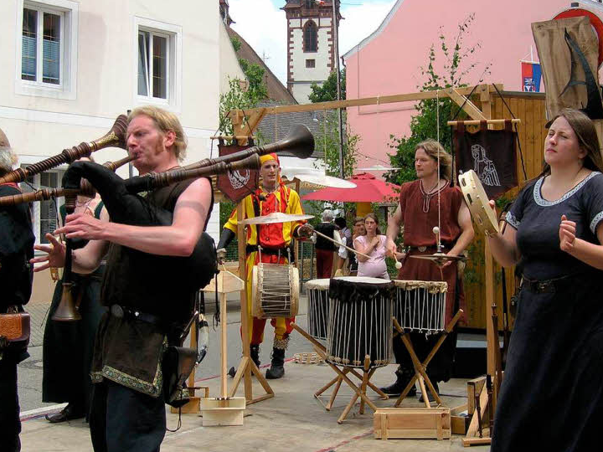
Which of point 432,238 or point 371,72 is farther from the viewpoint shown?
point 371,72

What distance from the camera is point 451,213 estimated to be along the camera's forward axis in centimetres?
651

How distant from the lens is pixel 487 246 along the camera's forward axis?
453 centimetres

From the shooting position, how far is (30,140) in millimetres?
15643

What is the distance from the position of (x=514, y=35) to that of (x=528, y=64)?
7.76 m

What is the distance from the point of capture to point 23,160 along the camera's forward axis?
1556 centimetres

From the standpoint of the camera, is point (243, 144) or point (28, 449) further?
point (243, 144)

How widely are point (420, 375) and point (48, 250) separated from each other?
3481mm

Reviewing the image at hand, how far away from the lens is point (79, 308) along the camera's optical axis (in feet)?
19.7

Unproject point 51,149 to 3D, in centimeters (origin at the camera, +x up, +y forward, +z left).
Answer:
(148, 1604, 482)

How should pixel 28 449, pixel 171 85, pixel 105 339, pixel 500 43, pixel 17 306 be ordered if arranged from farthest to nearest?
pixel 500 43, pixel 171 85, pixel 28 449, pixel 17 306, pixel 105 339

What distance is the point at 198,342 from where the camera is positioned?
470 centimetres

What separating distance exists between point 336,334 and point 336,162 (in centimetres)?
2122

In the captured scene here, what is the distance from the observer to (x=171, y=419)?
253 inches

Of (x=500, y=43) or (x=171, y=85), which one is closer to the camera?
(x=171, y=85)

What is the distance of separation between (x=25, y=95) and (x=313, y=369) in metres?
9.47

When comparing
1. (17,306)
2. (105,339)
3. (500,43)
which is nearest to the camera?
(105,339)

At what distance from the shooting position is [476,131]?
6215 mm

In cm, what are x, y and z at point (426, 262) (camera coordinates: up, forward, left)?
(-29, 666, -98)

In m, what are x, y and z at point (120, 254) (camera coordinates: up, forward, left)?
(-0.12, 3.42, 0.74)

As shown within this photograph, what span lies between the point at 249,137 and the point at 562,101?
8.45 feet

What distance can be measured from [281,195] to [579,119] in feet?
12.4

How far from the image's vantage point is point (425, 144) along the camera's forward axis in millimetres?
6613
